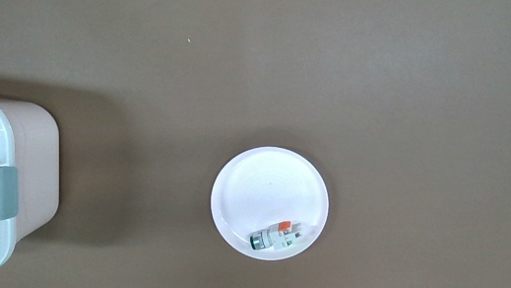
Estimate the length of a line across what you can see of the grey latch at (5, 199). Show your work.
Physical size ≈ 6.4 cm
Opposite edges: (5, 167), (5, 219)
Apparent size = 219 − 167 = 52 px
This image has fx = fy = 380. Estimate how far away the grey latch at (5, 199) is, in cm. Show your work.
Depth = focal length × physical size / apparent size = 380 × 6.4 / 52 = 46.8 cm
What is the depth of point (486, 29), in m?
0.57
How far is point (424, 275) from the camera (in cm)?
64.2
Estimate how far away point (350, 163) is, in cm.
60.7
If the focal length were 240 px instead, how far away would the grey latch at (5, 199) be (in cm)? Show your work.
Depth = focal length × physical size / apparent size = 240 × 6.4 / 52 = 29.5 cm
